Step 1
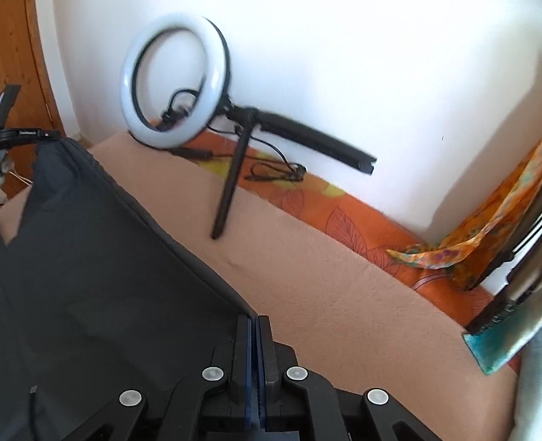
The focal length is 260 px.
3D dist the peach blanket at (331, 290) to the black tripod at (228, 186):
15.4 centimetres
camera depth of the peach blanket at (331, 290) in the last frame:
22.9 centimetres
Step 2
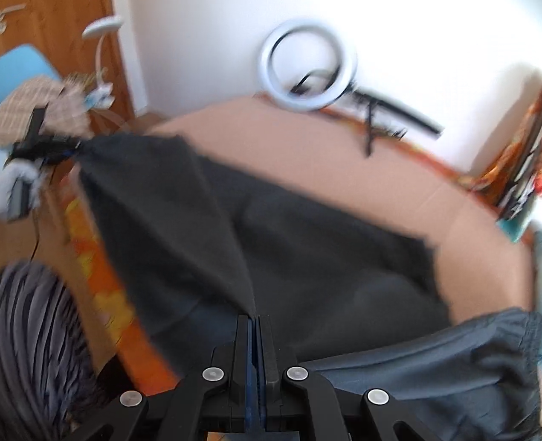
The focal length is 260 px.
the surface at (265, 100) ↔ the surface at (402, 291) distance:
58.7 centimetres
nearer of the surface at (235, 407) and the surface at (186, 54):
The surface at (235, 407)
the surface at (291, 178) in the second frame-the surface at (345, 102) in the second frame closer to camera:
The surface at (291, 178) in the second frame
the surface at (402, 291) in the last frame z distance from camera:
22.9 centimetres
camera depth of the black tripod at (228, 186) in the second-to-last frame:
28.9 centimetres
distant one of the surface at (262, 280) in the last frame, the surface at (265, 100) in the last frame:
The surface at (265, 100) in the last frame
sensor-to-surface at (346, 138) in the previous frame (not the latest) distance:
30.0 centimetres
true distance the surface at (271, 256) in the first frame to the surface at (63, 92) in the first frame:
162.1 centimetres
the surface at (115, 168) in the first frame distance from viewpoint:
37.3 centimetres
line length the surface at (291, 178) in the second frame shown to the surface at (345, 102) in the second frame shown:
32.4 centimetres
